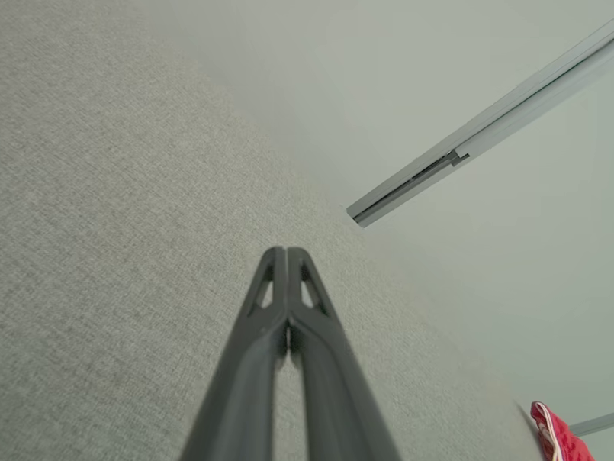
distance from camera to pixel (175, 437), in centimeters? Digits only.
15.8
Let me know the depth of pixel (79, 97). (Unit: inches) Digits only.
8.5
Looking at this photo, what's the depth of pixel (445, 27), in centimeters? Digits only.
60.5
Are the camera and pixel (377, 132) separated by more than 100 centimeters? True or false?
false
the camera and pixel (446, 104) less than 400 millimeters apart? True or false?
false
